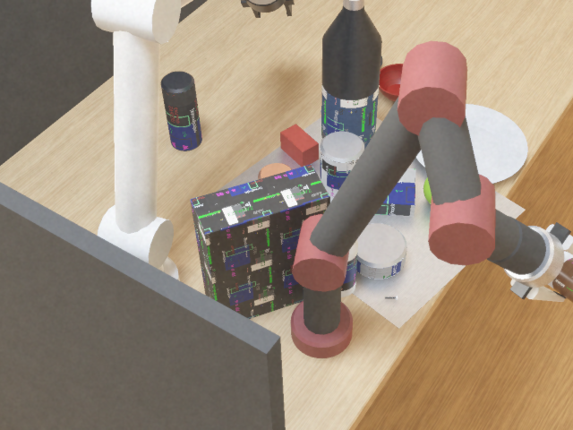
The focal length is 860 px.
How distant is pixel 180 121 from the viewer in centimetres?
138.6

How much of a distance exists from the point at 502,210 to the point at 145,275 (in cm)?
75.0

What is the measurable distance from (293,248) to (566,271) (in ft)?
1.144

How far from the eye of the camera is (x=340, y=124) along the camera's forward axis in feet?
4.343

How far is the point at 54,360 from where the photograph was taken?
1.038m

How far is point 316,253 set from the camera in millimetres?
1018

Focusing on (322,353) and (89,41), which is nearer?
(322,353)

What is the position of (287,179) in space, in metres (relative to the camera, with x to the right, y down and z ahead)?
(0.002, -0.046, 1.106)

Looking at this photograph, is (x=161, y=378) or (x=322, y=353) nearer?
(x=161, y=378)

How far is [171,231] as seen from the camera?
117.2 cm

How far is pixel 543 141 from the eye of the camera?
1445mm

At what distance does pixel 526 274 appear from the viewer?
0.930 metres

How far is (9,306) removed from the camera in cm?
100.0

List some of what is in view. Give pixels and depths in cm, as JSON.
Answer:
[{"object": "block", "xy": [299, 145], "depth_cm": 138.7}, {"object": "box", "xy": [256, 239], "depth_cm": 109.2}, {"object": "bottle", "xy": [351, 73], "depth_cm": 124.5}, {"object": "can", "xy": [182, 110], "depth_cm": 137.0}]

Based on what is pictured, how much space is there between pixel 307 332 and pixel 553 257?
1.213 ft

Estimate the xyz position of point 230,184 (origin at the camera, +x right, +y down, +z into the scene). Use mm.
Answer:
(-90, -50, 1388)

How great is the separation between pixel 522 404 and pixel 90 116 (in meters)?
1.262

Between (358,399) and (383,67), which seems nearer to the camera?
(358,399)
